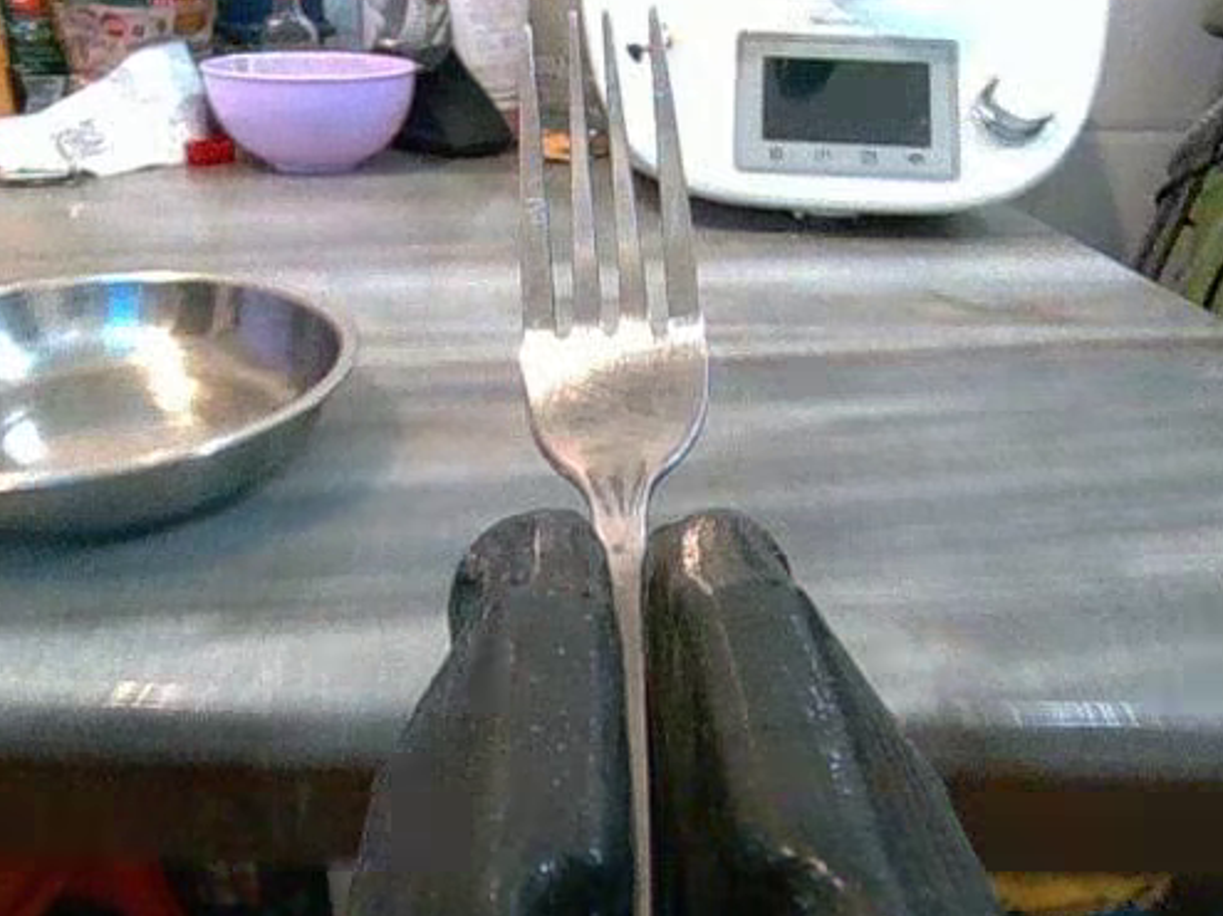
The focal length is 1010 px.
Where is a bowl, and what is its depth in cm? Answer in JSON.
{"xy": [308, 112], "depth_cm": 62.7}
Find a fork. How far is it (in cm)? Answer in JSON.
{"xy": [612, 372], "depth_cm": 12.3}
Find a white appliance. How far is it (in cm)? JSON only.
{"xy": [924, 87], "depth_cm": 54.8}
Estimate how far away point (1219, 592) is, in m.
0.26
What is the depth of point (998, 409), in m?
0.35
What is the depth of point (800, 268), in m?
0.50
